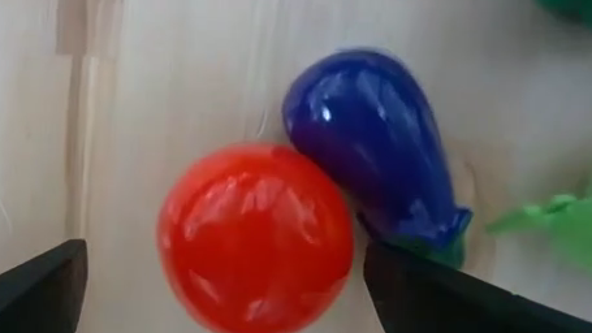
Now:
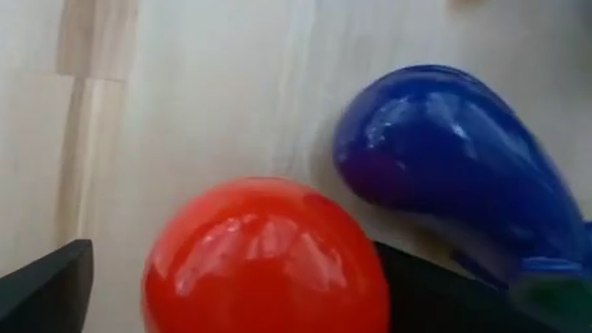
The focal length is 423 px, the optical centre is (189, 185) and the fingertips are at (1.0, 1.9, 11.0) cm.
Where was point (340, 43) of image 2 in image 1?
[300, 18]
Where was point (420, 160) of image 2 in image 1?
[348, 131]
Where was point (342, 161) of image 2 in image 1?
[290, 129]
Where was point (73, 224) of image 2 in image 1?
[79, 183]
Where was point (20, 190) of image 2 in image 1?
[33, 156]
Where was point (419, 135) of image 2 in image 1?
[348, 108]
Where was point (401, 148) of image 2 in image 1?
[334, 119]
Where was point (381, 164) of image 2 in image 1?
[320, 131]
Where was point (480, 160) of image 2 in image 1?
[389, 134]
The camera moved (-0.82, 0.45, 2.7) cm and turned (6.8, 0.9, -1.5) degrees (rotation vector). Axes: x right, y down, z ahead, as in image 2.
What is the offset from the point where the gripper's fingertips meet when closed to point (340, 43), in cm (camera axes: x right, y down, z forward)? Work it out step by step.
Match in image 1: (300, 18)
Lens distortion: small
Corrected for the turn = (300, 18) rotated by (-6.8, -0.9, 1.5) degrees = (292, 77)
Disparity in x = 292 − 340 = -48 px
Pixels from centre = 292 − 189 = 103 px
Depth = (focal length × move right − pixels from centre × move ahead) / disparity = (423 × (-0.82) − 103 × 2.7) / (-48) = (-346.86 − 278.1) / (-48) = -624.96 / (-48) = 13.0 cm
Right of the camera = (x − centre x) × depth / focal length = (340 − 189) × 13.0 / 423 = 4.6 cm
Down from the camera = (y − centre y) × depth / focal length = (43 − 185) × 13.0 / 423 = -4.4 cm
From the fingertips = (right, down, depth) − fingertips = (4.6, -4.4, 13.0) − (1.0, 1.9, 11.0) = (3.6, -6.3, 2.0) cm
Would the fingertips close on that exact spot? no
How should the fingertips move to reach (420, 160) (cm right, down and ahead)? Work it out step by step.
Match in image 1: (348, 131)
Lens distortion: small
Corrected for the turn = (348, 131) rotated by (-6.8, -0.9, 1.5) degrees = (340, 186)
Disparity in x = 340 − 420 = -80 px
Pixels from centre = 340 − 189 = 151 px
Depth = (focal length × move right − pixels from centre × move ahead) / disparity = (423 × (-0.82) − 151 × 2.7) / (-80) = (-346.86 − 407.7) / (-80) = -754.56 / (-80) = 9.4 cm
Right of the camera = (x − centre x) × depth / focal length = (420 − 189) × 9.4 / 423 = 5.1 cm
Down from the camera = (y − centre y) × depth / focal length = (160 − 185) × 9.4 / 423 = -0.6 cm
From the fingertips = (right, down, depth) − fingertips = (5.1, -0.6, 9.4) − (1.0, 1.9, 11.0) = (4.1, -2.5, -1.6) cm
Would the fingertips close on that exact spot? no
